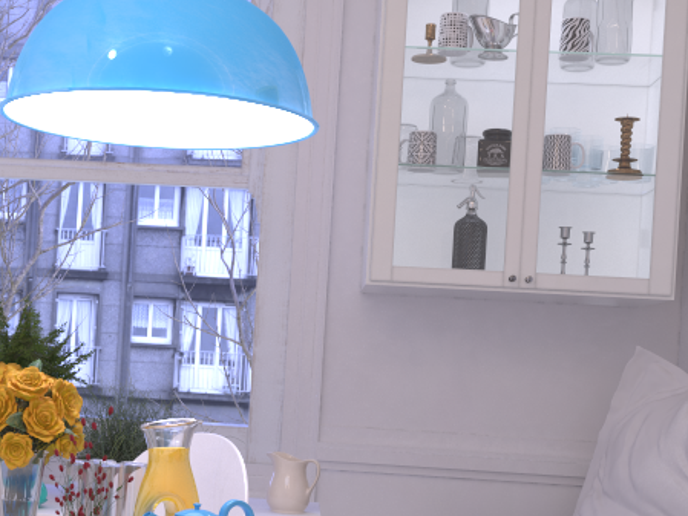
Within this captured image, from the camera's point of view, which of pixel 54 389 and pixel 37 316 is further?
pixel 37 316

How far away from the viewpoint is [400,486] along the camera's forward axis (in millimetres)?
4107

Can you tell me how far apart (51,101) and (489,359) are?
1967mm

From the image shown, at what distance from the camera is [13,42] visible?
14.2ft

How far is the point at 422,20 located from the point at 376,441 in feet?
4.05

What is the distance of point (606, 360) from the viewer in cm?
416

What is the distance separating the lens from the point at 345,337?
4.14 metres

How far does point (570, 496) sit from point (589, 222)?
2.85 feet

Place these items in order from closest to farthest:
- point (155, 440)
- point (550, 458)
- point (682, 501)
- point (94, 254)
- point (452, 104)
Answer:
point (155, 440) < point (682, 501) < point (452, 104) < point (550, 458) < point (94, 254)

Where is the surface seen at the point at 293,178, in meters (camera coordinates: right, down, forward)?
(-0.16, -0.24, 4.21)

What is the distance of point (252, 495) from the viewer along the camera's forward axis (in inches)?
161

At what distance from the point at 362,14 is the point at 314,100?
0.96ft

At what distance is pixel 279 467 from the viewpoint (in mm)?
3481

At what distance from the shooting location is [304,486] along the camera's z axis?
137 inches

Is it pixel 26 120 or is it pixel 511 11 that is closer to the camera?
pixel 26 120

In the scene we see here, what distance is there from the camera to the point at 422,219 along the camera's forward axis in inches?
149

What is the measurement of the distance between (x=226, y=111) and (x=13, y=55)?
1902 mm

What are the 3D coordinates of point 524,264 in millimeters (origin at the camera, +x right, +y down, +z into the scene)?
(483, 20, 3774)

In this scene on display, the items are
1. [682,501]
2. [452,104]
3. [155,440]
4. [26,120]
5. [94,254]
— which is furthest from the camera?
[94,254]

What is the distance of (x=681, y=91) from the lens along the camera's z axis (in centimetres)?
382

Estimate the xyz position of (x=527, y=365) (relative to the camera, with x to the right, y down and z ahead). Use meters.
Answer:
(0.54, 0.32, 4.15)

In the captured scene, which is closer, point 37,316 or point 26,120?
point 26,120

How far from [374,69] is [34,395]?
2.15 meters
